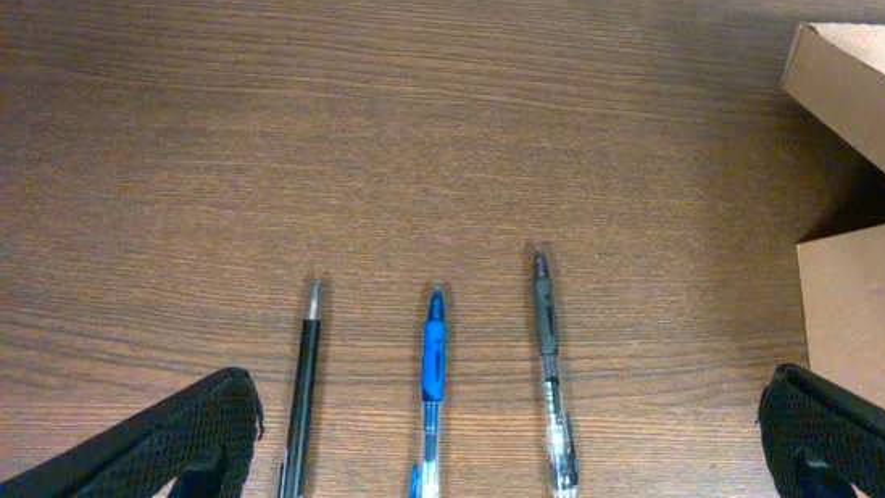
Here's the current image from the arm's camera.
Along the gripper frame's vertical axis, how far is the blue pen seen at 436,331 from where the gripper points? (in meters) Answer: Down by 0.108 metres
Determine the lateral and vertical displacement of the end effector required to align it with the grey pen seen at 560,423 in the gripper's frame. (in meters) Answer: Right by 0.023 metres and down by 0.153 metres
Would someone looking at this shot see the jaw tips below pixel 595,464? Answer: No
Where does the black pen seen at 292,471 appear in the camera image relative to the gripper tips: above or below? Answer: Below
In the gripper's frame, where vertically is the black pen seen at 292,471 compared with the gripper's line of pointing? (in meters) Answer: Down by 0.161 metres
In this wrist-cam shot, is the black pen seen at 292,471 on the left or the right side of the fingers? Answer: Left
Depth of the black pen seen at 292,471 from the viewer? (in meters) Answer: 0.261 metres
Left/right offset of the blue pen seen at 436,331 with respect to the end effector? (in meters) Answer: Left by 0.043 metres
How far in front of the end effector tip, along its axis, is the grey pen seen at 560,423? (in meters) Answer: 0.129 metres
